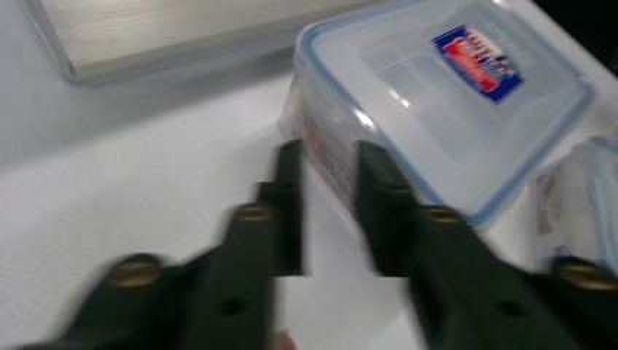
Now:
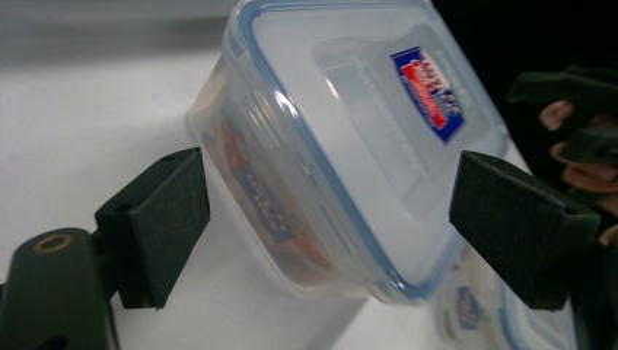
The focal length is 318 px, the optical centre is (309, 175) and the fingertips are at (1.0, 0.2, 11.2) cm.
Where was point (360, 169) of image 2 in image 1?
[408, 133]
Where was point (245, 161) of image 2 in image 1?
[322, 144]
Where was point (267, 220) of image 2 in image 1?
[345, 187]
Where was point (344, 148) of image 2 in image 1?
[392, 118]
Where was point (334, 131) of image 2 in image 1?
[381, 108]
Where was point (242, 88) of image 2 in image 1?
[310, 88]
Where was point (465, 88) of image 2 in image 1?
[526, 50]
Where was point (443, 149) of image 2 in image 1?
[495, 108]
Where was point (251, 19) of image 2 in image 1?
[310, 41]
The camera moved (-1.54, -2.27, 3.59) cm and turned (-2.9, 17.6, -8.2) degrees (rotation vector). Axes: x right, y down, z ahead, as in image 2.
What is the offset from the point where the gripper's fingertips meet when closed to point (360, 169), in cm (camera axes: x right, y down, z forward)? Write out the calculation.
Match in image 1: (408, 133)
Lens distortion: small
Corrected for the turn = (408, 133) rotated by (2.9, -17.6, 8.2) degrees = (314, 126)
Parallax in x = 314 - 360 = -46 px
Pixels from centre = 314 - 309 = 5 px
Depth = (focal length · move right - pixels from centre · move ahead) / parallax = (318 · (-1.54) - 5 · 3.59) / (-46) = (-489.72 - 17.95) / (-46) = -507.67 / (-46) = 11.0 cm
Right of the camera = (x - centre x) · depth / focal length = (360 - 309) · 11.0 / 318 = 1.8 cm
Down from the camera = (y - centre y) · depth / focal length = (169 - 175) · 11.0 / 318 = -0.2 cm
Offset = (right, down, depth) - fingertips = (1.8, -0.2, 11.0) - (1.0, 0.2, 11.2) = (0.8, -0.4, -0.2) cm
Between the fingers? yes
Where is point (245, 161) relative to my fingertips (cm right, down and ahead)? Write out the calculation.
Match in image 1: (322, 144)
Lens distortion: small
Corrected for the turn = (322, 144) rotated by (2.9, -17.6, 8.2) degrees = (228, 121)
Parallax in y = 121 - 161 = -40 px
Pixels from centre = 121 - 175 = -54 px
Depth = (focal length · move down - pixels from centre · move ahead) / parallax = (318 · (-2.27) - (-54) · 3.59) / (-40) = (-721.86 - (-193.86)) / (-40) = -528 / (-40) = 13.2 cm
Right of the camera = (x - centre x) · depth / focal length = (245 - 309) · 13.2 / 318 = -2.7 cm
Down from the camera = (y - centre y) · depth / focal length = (161 - 175) · 13.2 / 318 = -0.6 cm
Offset = (right, down, depth) - fingertips = (-2.7, -0.6, 13.2) - (1.0, 0.2, 11.2) = (-3.7, -0.8, 2.0) cm
Between the fingers? no
